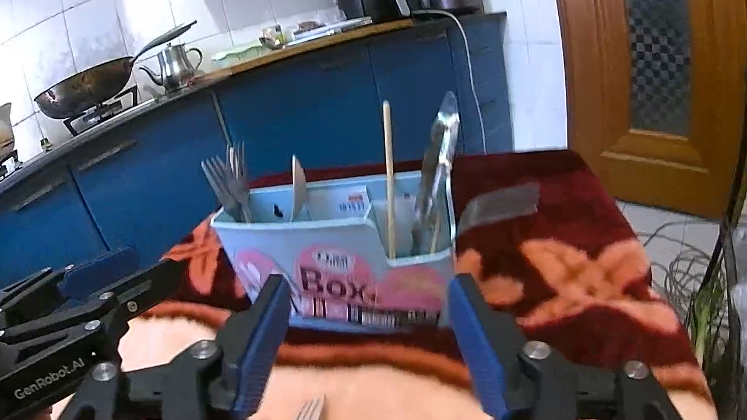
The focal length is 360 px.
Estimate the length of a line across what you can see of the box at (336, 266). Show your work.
Physical size ≈ 12.6 cm
Edges: (329, 180), (342, 330)
Size in the image = √((342 − 329)² + (330 − 180)²) = 151 px
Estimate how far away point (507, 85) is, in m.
1.505
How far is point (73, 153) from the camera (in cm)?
56.6
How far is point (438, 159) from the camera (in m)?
0.258
